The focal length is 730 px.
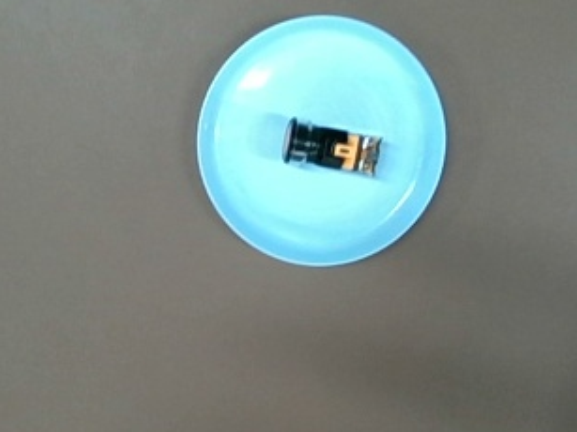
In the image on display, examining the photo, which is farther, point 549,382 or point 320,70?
point 549,382

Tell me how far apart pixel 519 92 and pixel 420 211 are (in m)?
0.118

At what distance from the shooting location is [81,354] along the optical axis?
59.4cm

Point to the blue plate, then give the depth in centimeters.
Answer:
[250,192], 57.0 centimeters

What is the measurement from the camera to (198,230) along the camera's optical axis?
0.581m

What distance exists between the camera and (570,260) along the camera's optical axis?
1.907 ft

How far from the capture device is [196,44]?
0.563 meters

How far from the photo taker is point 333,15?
546 mm

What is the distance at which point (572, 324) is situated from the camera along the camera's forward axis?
0.587 m

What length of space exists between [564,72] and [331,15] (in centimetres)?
18.3

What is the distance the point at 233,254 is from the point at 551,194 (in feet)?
0.834

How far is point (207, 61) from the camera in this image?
0.565m

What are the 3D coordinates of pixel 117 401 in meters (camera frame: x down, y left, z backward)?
(0.155, 0.143, -0.599)

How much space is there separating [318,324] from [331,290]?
30 mm

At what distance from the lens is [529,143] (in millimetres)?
570

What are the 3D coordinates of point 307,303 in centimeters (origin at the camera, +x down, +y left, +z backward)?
(7.1, -1.5, -58.8)
